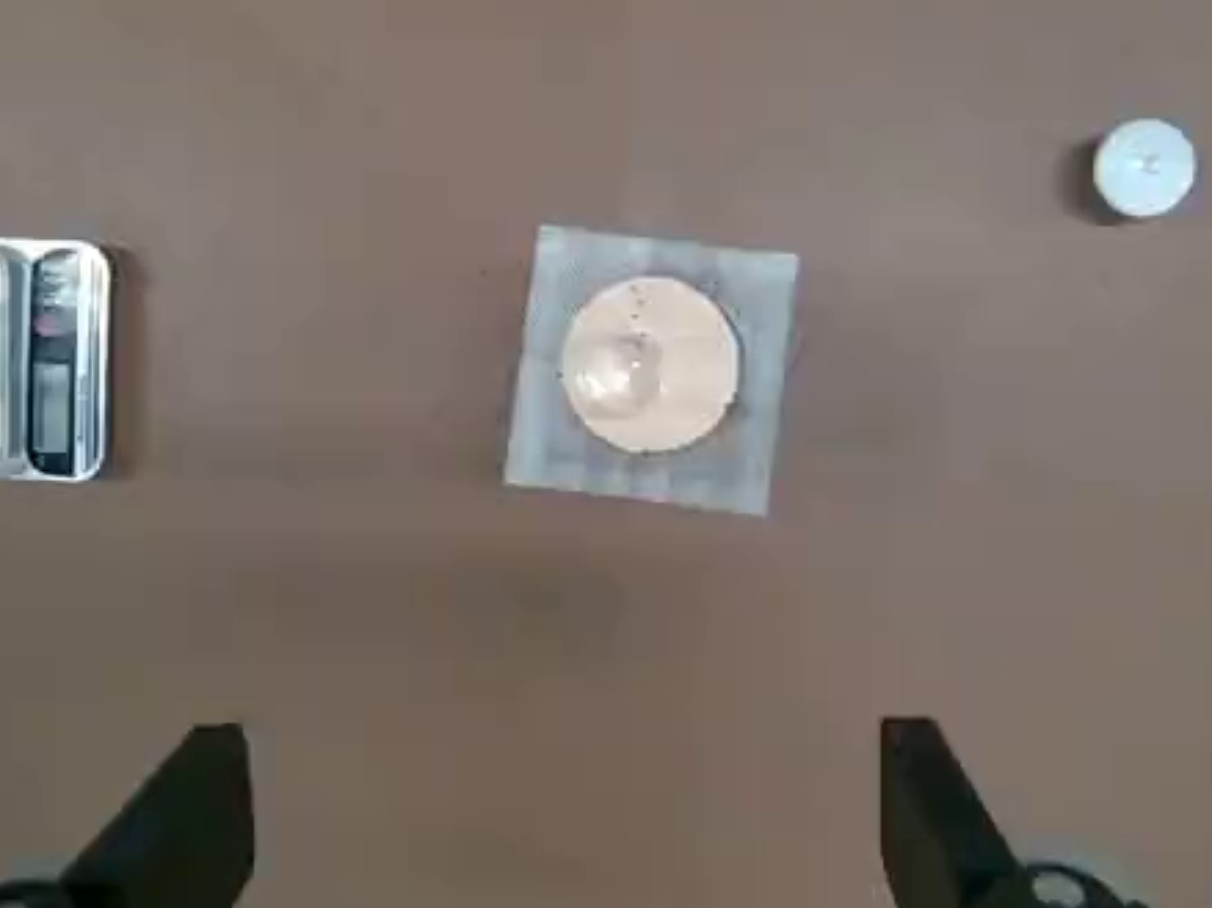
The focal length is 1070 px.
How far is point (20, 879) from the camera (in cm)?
68.4
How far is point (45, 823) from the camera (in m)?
0.682
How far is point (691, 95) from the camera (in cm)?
63.1
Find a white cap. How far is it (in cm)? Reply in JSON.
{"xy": [1147, 166], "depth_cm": 56.8}
